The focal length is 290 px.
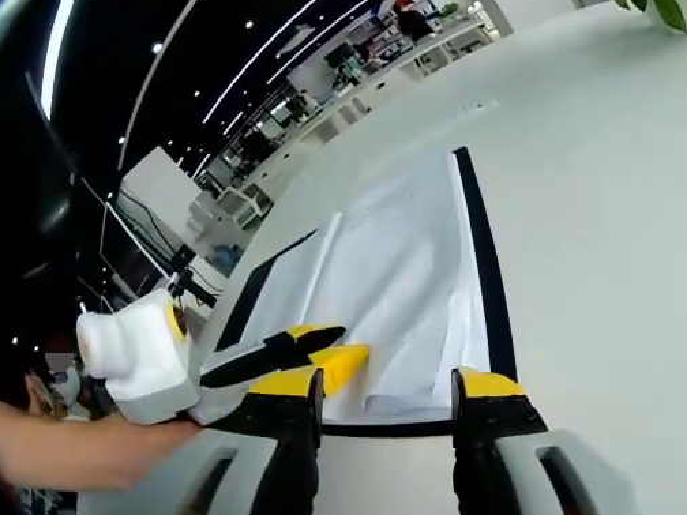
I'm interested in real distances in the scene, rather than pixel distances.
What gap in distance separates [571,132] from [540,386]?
245 millimetres

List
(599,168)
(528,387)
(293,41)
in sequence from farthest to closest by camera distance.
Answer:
(293,41) > (599,168) > (528,387)

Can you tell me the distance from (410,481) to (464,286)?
131 millimetres

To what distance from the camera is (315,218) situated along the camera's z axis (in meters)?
0.536

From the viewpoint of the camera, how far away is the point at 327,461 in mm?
172

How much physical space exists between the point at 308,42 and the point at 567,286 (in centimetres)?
679.0

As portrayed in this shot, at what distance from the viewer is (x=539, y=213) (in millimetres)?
181

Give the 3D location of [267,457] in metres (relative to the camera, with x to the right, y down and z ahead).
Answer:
(-0.020, 0.048, 0.055)

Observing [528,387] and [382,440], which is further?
[382,440]

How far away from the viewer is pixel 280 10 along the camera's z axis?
3.310 meters

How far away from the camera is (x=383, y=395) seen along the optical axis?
169mm

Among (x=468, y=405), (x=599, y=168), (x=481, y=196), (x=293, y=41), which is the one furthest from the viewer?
(x=293, y=41)

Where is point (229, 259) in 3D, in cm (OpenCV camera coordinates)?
(-158.2, 3.7, 377.2)

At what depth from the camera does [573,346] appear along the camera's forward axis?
4.33 inches

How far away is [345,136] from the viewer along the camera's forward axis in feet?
3.067

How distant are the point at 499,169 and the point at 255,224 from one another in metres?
3.392

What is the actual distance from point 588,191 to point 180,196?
192.98 inches

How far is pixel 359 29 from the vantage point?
384.1 centimetres

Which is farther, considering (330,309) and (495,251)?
(330,309)

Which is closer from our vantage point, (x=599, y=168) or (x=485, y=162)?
(x=599, y=168)

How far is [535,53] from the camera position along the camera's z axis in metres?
0.389

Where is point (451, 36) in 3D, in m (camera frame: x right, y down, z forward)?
(0.783, -1.737, 1.633)

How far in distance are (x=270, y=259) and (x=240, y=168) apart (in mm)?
4861
